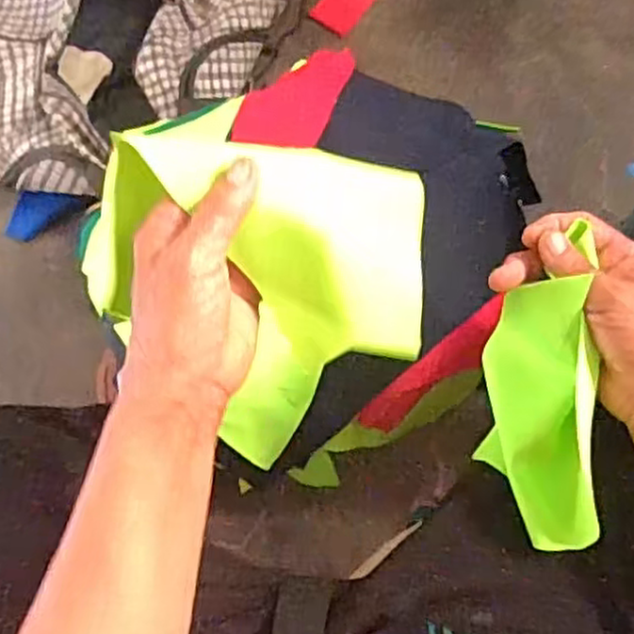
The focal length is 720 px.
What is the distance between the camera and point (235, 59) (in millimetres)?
949

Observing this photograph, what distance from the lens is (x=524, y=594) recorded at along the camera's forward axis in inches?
16.46

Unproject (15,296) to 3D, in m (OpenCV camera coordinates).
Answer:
(-0.402, -0.029, 1.002)

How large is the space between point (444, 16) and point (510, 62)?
0.12m

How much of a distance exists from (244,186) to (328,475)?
34.3cm

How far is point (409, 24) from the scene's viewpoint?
1.02 metres

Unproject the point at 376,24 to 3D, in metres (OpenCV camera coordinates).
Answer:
(0.086, -0.420, 1.018)

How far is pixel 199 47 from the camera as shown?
928 millimetres

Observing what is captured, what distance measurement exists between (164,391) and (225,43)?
72.5cm

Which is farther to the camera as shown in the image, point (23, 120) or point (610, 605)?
point (23, 120)

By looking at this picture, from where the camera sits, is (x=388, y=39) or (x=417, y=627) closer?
(x=417, y=627)

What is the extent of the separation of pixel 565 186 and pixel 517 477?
631 millimetres

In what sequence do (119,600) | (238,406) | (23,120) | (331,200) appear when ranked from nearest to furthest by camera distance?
1. (119,600)
2. (331,200)
3. (238,406)
4. (23,120)

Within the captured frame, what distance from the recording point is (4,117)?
974 mm

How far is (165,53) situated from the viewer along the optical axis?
92.4 cm

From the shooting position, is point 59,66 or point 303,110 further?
point 59,66

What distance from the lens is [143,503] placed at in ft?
1.10

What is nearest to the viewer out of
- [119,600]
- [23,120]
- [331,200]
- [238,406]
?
[119,600]

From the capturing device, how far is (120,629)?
0.33 metres

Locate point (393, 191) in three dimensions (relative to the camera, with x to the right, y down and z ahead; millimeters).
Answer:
(40, -65, 372)

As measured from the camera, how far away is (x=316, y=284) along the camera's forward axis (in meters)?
0.36

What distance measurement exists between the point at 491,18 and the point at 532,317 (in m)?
0.75

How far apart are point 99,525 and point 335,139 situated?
1.243 ft
